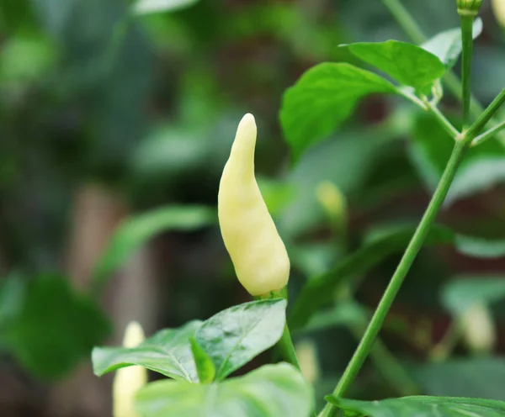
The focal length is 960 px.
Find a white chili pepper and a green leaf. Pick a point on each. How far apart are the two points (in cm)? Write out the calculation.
White chili pepper: pixel (250, 219), depth ≈ 19.3 cm
Green leaf: pixel (354, 268), depth ≈ 25.6 cm
Offset in the image plane ≈ 3.1 cm
Depth offset = 25.6 - 19.3 = 6.3 cm
Total distance = √(offset in the image plane² + depth offset²) = √(3.1² + 6.3²) = 7.0 cm
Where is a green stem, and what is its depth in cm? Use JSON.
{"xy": [466, 65], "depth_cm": 19.9}
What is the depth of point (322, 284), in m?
0.252
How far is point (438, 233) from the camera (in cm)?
24.7
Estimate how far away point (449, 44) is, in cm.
22.9
